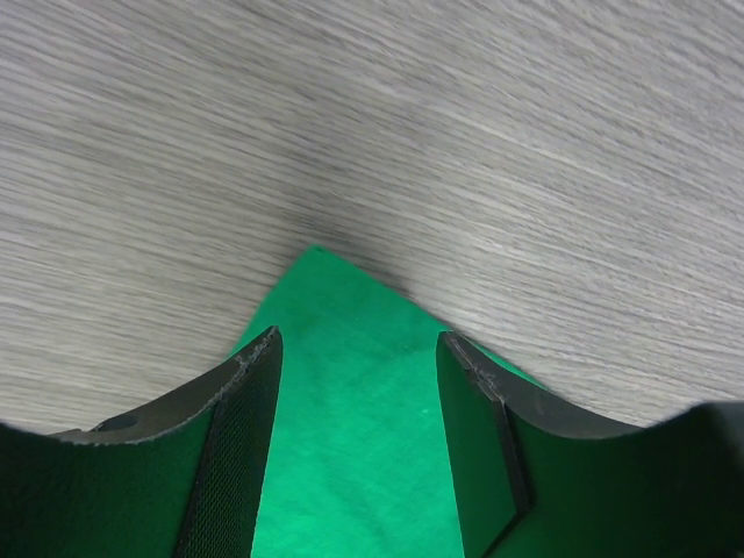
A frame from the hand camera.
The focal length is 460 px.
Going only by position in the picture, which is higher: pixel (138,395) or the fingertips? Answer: the fingertips
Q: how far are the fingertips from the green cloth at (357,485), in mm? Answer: 75 mm
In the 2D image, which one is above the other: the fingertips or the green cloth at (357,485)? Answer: the fingertips
